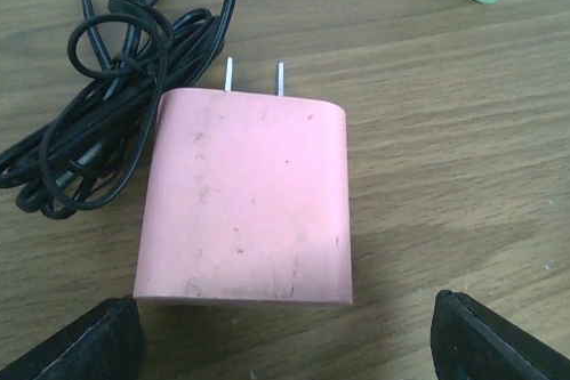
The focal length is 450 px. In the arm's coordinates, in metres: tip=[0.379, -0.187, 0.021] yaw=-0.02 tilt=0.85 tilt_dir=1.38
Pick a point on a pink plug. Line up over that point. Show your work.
Pink plug: at (243, 194)
Where the gripper would land: (286, 324)
Error right in the image ≈ -0.011 m
Error up in the image ≈ 0.023 m
Image right, in the arm's axes = (cos(yaw), sin(yaw)) = (cos(-0.02), sin(-0.02)) = (1.000, -0.020)
Image up, in the arm's axes = (-sin(yaw), cos(yaw)) = (0.020, 1.000)
Move = error right × image right + error up × image up = -0.011 × (1.000, -0.020) + 0.023 × (0.020, 1.000) = (-0.011, 0.023) m
New position = tip + move = (0.379, -0.187) + (-0.011, 0.023) = (0.368, -0.164) m
Length of the move = √((-0.011)² + 0.023²) = 0.025 m
Lined up to begin with (within 0.02 m)? 0.025 ≥ 0.02, so no
